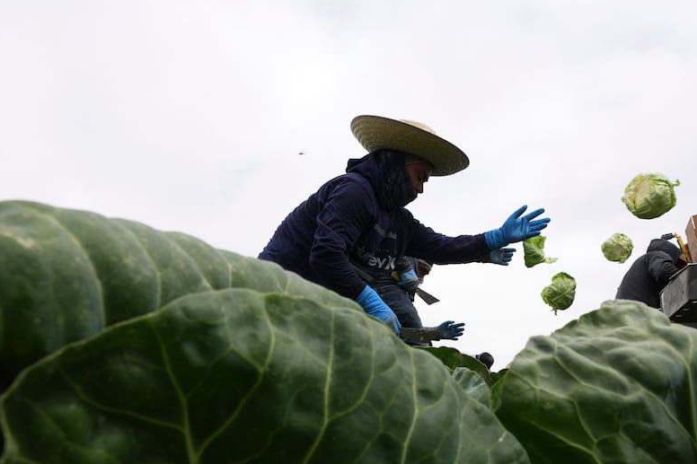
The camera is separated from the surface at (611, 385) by 65.6 centimeters.
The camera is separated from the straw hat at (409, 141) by 269.7 centimeters.
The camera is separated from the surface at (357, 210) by 244.7 centimeters.
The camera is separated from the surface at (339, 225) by 241.5 centimeters.
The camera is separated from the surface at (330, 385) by 56.1 centimeters.
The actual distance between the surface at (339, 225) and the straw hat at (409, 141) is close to 44.6 centimeters.
